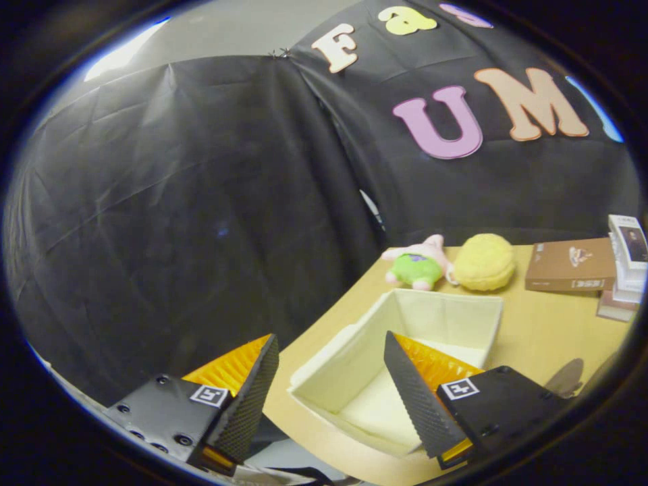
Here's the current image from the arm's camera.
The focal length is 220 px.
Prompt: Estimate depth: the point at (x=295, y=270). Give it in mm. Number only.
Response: 710

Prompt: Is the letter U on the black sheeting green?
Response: No, it's purple.

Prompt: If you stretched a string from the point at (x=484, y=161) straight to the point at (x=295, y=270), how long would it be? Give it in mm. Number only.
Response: 790

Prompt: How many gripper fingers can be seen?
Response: Two gripper fingers can be seen.

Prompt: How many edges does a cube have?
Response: Twelve edges.

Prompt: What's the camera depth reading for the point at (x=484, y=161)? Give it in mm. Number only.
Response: 567

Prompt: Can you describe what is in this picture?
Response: A fisheye view shows a black and orange gripper over a table holding an open cream bin, soft toys and some boxes, with black sheeting and colourful letters behind.

